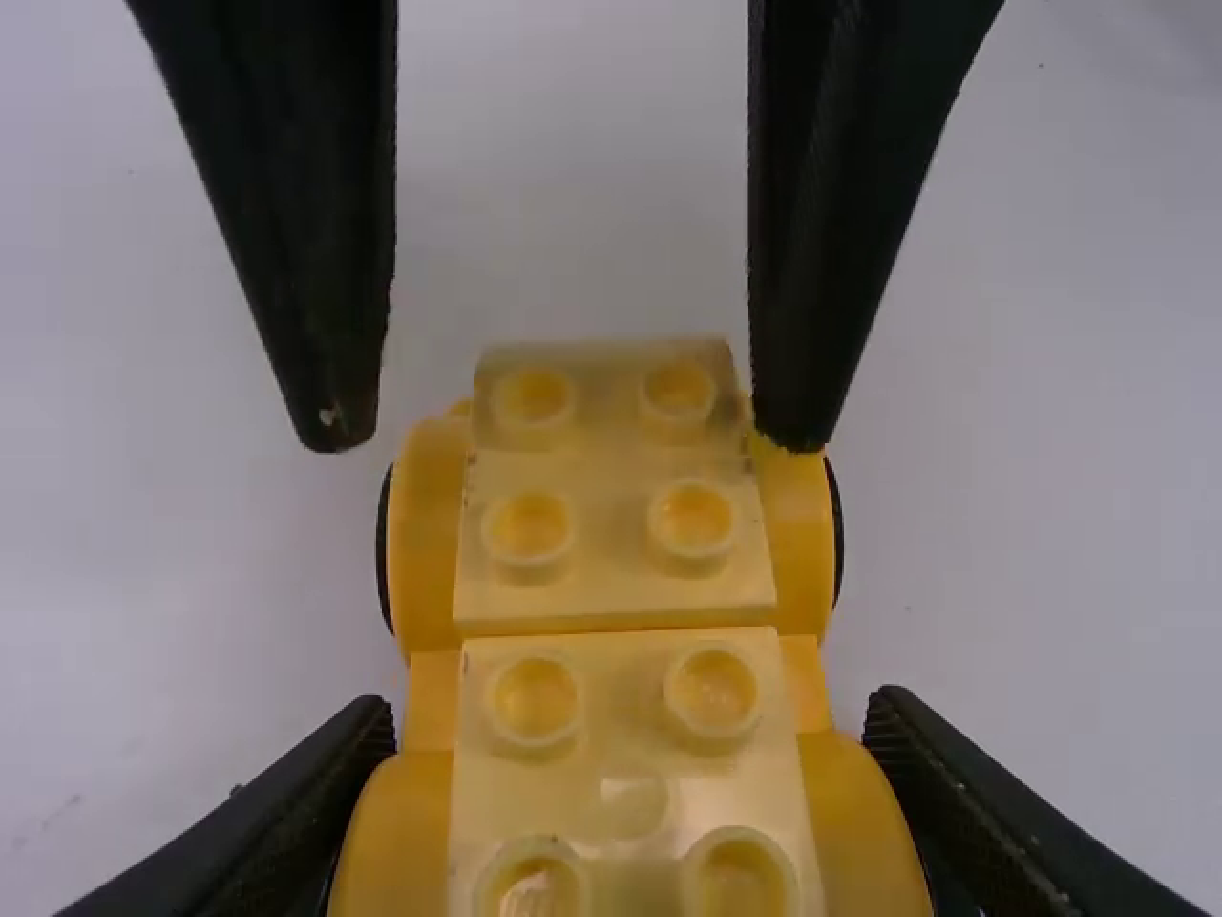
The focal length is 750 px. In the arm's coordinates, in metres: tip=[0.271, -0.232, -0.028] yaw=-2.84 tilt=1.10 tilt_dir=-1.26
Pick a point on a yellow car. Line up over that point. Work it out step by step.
Yellow car: at (615, 574)
Going straight down, the gripper lands at: (631, 736)
Gap right in the image ≈ 0.000 m
Gap up in the image ≈ 0.009 m
Image right, in the arm's axes = (cos(yaw), sin(yaw)) = (cos(-2.84), sin(-2.84)) = (-0.955, -0.297)
Image up, in the arm's axes = (-sin(yaw), cos(yaw)) = (0.297, -0.955)
Move = gap right · image right + gap up · image up = 0.000 · (-0.955, -0.297) + 0.009 · (0.297, -0.955) = (0.003, -0.009) m
New position = tip + move = (0.271, -0.232) + (0.003, -0.009) = (0.274, -0.241) m
Distance to move = √(0.003² + (-0.009)²) = 0.009 m
Lined up to begin with (within 0.02 m)? 0.009 < 0.02, so yes
